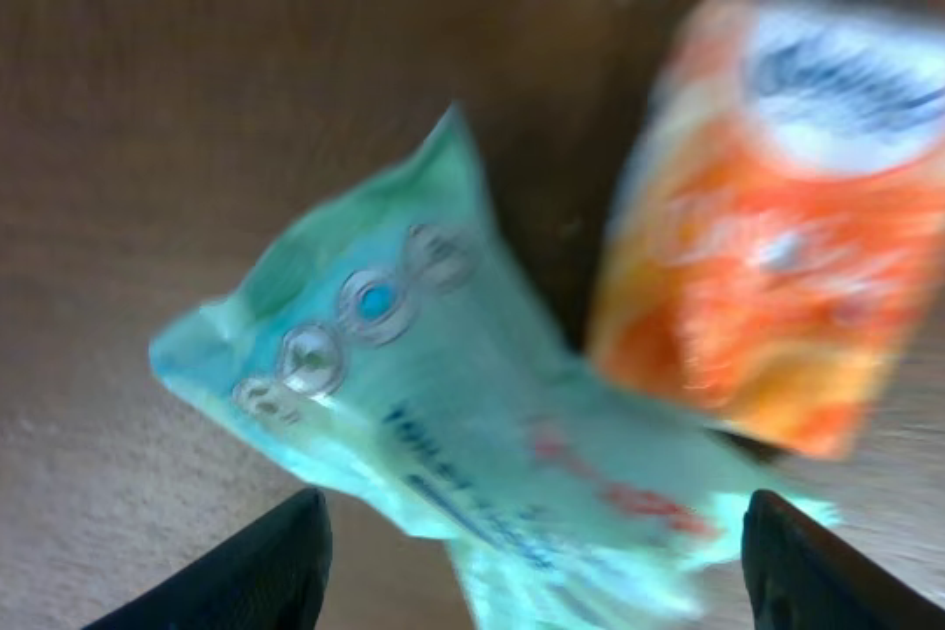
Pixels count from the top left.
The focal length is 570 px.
Which appears later when sweeping across the photo from right to left, the mint-green pouch at (382, 364) or the orange-and-white crinkly snack packet at (828, 140)? the mint-green pouch
If a person looks straight into the lens, is the orange-and-white crinkly snack packet at (828, 140) on their right side relative to the mint-green pouch at (382, 364)? no
With a dark bar growing down from the image's top, would the orange-and-white crinkly snack packet at (828, 140) stay uncovered longer than the mint-green pouch at (382, 364)? no
